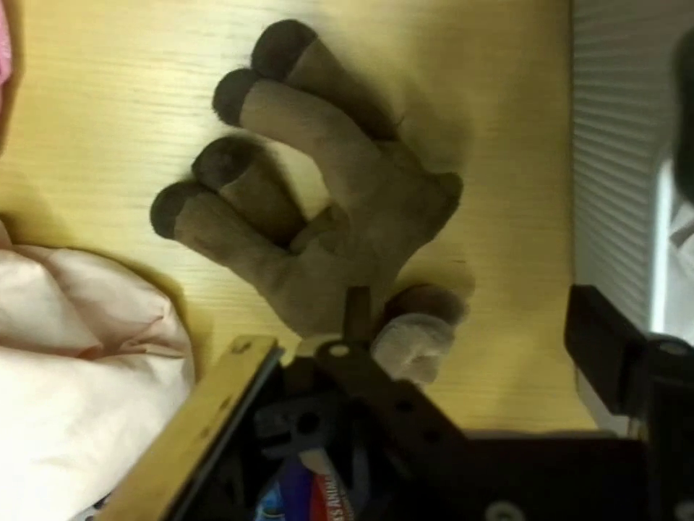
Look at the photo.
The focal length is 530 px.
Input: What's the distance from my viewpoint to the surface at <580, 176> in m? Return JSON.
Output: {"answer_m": 0.274}
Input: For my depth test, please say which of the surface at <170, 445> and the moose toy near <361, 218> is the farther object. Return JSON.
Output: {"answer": "moose toy near <361, 218>"}
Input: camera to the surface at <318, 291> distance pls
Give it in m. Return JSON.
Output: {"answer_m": 0.247}
